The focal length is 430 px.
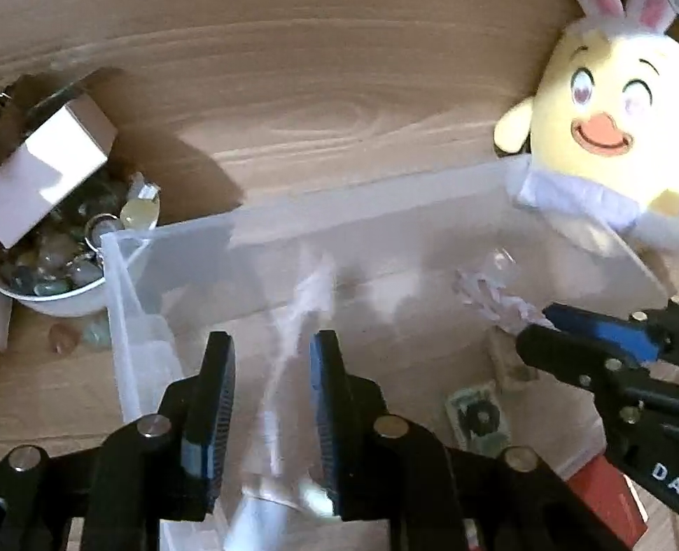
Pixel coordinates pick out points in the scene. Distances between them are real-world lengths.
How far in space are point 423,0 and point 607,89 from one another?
0.140 m

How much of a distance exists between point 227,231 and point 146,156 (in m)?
0.109

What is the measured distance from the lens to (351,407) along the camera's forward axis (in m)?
0.091

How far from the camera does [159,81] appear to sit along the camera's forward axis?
0.710ft

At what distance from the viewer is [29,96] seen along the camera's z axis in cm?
15.0

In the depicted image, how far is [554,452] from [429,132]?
24.7 cm

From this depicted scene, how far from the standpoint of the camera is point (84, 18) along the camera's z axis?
17.0cm

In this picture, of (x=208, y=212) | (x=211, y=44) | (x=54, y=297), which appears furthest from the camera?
(x=208, y=212)

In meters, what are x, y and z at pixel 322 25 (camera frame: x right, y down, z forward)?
(-0.006, -0.151, 0.231)

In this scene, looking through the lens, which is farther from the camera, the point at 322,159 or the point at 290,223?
the point at 322,159

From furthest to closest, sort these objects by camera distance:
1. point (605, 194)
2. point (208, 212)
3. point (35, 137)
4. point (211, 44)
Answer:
point (208, 212) > point (605, 194) > point (211, 44) > point (35, 137)

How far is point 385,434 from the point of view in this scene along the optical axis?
0.080 m

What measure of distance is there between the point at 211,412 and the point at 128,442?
19 millimetres

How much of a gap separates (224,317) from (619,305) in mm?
231

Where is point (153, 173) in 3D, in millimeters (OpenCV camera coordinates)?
(-121, -66, 258)

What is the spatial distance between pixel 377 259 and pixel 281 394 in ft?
0.315

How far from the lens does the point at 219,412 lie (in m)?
0.086

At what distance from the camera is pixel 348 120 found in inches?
11.43

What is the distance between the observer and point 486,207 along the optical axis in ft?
0.904

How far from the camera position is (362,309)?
0.250 m

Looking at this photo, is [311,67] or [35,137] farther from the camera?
[311,67]

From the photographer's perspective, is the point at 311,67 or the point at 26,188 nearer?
the point at 26,188

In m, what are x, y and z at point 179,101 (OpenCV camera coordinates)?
(-0.095, -0.105, 0.232)
